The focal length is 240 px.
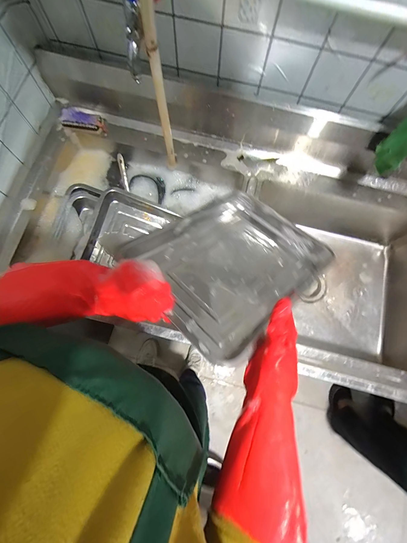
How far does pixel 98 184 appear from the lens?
2.361ft

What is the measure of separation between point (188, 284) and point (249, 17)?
0.53m

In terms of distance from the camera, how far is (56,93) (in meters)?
0.70

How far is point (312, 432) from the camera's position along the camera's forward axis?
1.18 m

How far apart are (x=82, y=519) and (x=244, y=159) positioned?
28.76 inches

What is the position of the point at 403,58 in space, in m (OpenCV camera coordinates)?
(0.378, -0.403, 0.459)

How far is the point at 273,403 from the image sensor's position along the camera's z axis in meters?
0.30

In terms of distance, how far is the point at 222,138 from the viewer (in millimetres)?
678

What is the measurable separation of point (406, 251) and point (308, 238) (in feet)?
1.46

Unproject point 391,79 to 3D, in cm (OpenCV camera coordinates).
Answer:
(38.5, -39.3, 49.7)

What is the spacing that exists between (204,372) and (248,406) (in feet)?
3.23

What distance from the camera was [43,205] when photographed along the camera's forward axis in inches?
24.87

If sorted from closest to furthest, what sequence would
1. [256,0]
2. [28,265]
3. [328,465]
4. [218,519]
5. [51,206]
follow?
[218,519], [28,265], [256,0], [51,206], [328,465]

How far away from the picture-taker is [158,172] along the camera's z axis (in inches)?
28.47

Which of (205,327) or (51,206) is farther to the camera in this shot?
(51,206)

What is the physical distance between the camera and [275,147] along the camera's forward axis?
686mm

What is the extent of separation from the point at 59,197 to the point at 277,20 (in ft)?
2.10

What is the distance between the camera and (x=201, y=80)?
60.4 centimetres

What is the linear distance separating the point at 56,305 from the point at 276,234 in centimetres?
48.6

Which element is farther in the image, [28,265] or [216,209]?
[216,209]

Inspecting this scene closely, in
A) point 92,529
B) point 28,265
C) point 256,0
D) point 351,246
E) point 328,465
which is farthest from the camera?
point 328,465

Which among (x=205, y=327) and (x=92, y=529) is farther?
(x=205, y=327)

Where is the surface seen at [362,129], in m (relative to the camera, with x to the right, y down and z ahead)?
(0.385, -0.344, 0.588)
